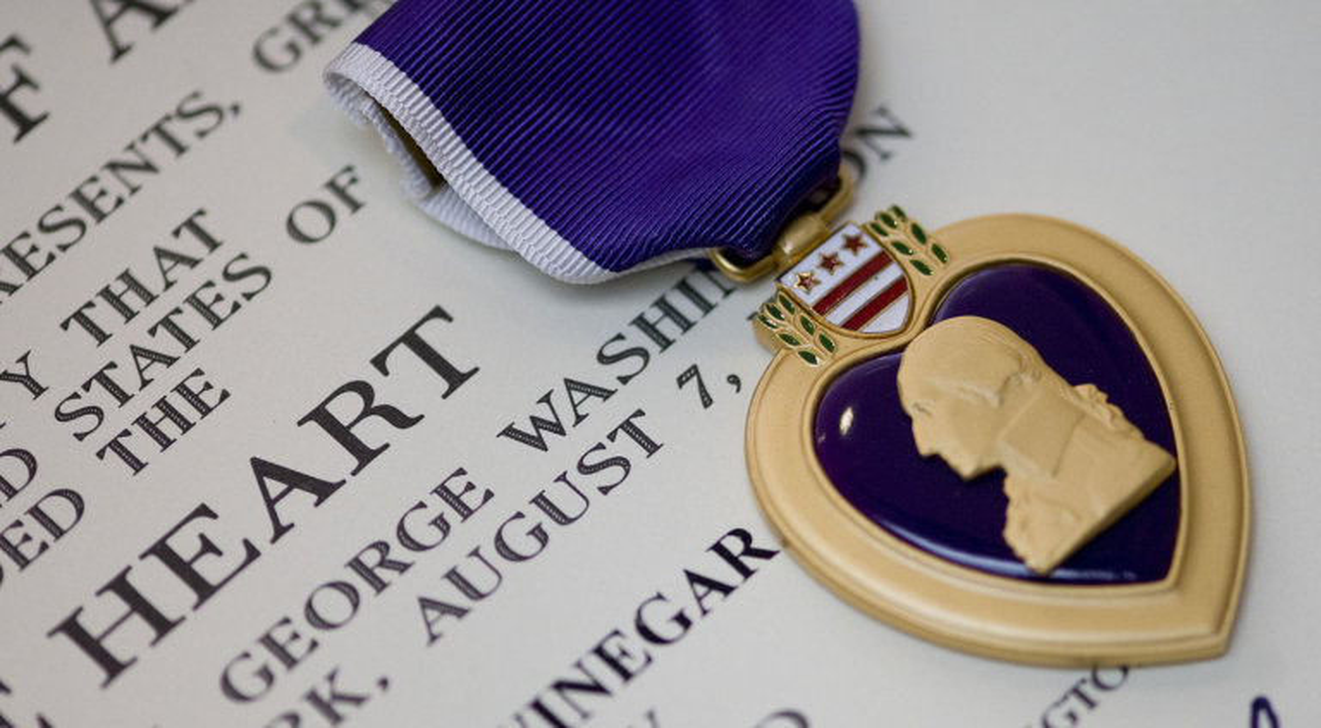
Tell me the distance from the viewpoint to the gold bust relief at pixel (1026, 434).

About 13.8 centimetres

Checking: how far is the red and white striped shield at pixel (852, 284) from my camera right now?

About 14.8 centimetres

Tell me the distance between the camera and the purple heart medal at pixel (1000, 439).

About 13.8 centimetres

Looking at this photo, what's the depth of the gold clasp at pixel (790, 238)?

About 15.1 centimetres

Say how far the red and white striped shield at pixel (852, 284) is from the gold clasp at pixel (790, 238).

About 0.7 centimetres

